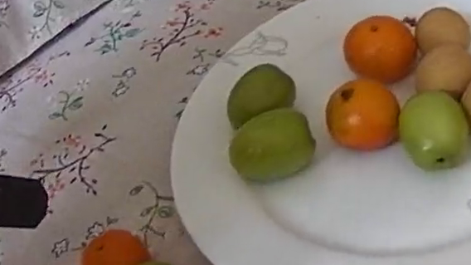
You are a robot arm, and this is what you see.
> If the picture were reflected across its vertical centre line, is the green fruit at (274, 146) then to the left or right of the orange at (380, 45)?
right
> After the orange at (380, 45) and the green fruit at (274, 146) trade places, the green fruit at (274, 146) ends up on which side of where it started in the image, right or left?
right
